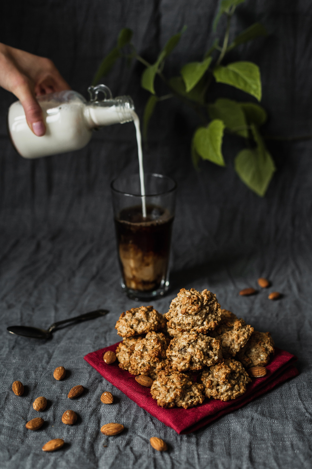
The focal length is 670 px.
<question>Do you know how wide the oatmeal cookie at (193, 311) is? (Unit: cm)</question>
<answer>5.4</answer>
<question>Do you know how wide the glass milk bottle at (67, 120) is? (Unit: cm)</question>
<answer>6.7</answer>
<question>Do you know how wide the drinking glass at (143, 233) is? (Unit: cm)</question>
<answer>6.7</answer>
